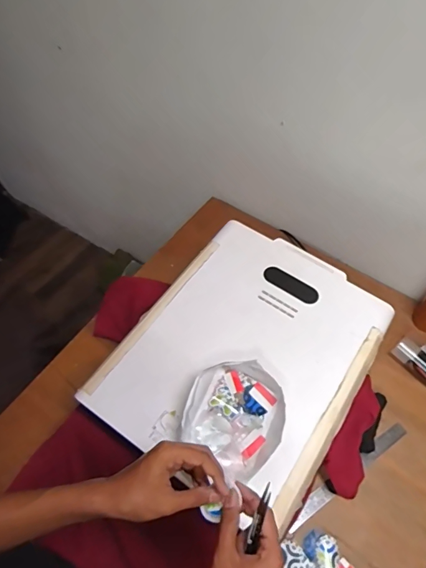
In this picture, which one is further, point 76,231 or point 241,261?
point 76,231

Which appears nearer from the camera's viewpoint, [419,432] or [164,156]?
[419,432]

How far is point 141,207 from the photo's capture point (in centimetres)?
194.8

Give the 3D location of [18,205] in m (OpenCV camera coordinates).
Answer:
(-1.077, -0.437, 2.248)

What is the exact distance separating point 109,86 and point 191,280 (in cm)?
80.4

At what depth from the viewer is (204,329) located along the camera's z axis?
0.77 meters

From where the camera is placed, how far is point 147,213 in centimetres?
198.7

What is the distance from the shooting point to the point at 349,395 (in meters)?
0.73

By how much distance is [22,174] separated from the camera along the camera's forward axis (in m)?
1.90

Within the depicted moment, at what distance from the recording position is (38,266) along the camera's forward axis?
2.03m

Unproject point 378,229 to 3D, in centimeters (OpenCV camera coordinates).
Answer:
(42.5, -13.9, 103.7)

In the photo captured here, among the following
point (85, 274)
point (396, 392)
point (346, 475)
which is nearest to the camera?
point (346, 475)

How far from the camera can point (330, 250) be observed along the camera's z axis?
1.16 meters

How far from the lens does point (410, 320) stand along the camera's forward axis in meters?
1.02

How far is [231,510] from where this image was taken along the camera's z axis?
469 mm

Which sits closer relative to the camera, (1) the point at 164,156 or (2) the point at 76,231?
(1) the point at 164,156

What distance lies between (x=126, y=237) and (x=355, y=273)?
138.0 centimetres

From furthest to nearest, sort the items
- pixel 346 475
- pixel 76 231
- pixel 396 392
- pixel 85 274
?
pixel 76 231 → pixel 85 274 → pixel 396 392 → pixel 346 475

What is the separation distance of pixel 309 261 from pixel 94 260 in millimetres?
1381

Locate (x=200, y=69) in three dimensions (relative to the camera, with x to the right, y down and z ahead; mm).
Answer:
(-40, -711, 1343)

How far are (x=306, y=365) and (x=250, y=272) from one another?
0.725 ft

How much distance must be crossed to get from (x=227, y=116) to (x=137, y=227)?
74.6cm

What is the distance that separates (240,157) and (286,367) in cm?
112.4
